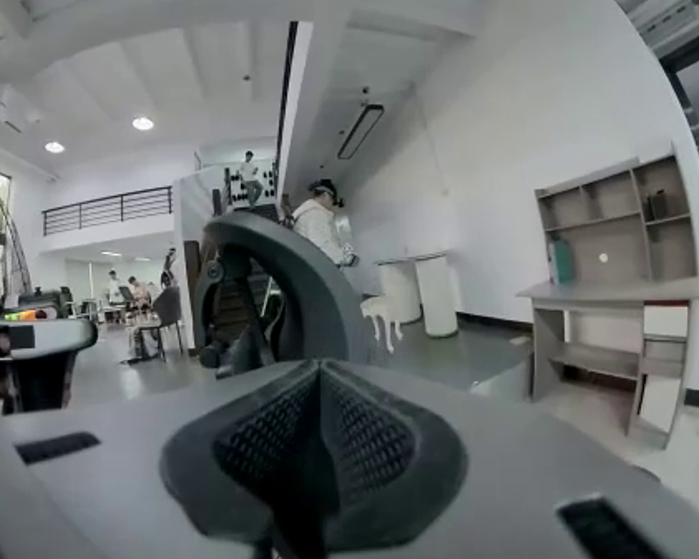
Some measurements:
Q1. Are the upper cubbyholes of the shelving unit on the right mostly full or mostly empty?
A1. Mostly empty

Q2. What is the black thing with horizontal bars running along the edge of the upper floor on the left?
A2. A railing

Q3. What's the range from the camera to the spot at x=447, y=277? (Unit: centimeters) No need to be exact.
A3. 220

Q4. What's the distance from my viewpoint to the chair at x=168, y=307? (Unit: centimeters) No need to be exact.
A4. 221

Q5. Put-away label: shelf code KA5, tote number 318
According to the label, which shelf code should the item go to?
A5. Shelf KA5

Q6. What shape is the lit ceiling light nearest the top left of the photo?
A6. It is round.

